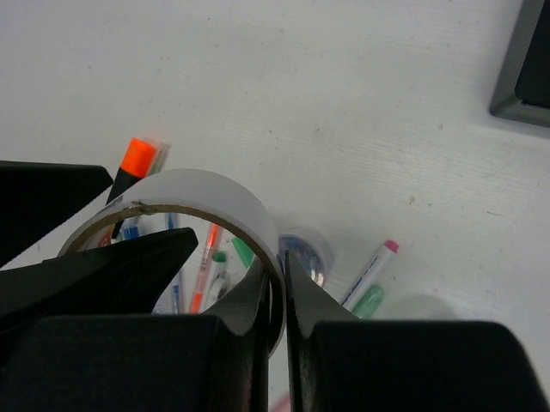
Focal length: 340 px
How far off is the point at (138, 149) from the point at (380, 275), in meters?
0.25
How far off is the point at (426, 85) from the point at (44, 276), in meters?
0.29
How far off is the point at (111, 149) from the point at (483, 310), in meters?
0.38
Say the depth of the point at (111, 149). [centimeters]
35
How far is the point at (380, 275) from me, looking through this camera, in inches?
11
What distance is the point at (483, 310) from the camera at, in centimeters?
27
